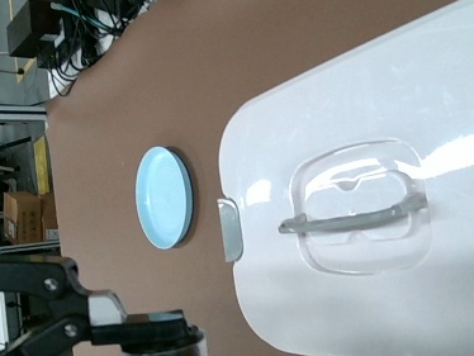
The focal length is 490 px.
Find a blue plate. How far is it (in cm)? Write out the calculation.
Position in the image: (162, 179)
Opposite edges: (164, 148), (164, 248)
Span in pixels = 248 - 148 = 100 px
Physical span ≈ 18.4 cm
Distance = focal length · physical span / span in pixels = 490 · 18.4 / 100 = 90.2 cm
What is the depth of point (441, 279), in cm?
32.3
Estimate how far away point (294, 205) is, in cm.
42.9
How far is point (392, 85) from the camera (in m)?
0.339
